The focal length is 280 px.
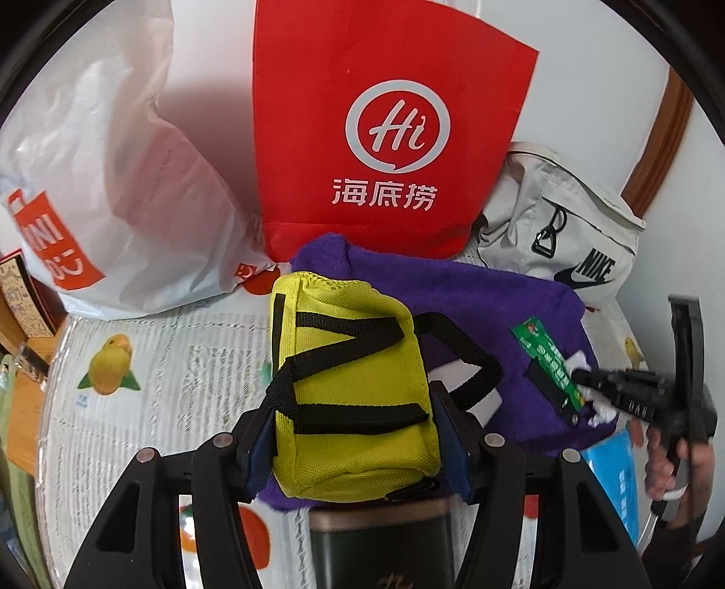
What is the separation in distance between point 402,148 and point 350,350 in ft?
0.574

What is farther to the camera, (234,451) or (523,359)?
(523,359)

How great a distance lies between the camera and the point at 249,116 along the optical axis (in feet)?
0.758

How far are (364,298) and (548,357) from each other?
9.91 inches

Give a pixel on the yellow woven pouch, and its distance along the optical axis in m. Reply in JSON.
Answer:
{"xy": [353, 385], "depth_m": 0.109}

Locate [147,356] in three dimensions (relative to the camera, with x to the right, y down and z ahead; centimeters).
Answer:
(-19.4, 3.8, 20.1)

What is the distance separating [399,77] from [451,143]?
0.244ft

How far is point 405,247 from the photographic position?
0.288 metres

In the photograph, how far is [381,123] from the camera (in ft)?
0.580

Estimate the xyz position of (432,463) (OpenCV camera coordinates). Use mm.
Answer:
(28, 55, 91)

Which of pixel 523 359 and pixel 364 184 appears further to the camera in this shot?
pixel 523 359

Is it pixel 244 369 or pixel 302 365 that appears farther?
pixel 244 369

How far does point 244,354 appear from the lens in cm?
22.3

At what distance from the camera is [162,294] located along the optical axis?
0.643 ft

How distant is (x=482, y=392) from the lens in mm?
120

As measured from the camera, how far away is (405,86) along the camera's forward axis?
151 millimetres

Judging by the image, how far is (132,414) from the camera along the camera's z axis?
6.62 inches

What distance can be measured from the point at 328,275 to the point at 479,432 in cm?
19.4
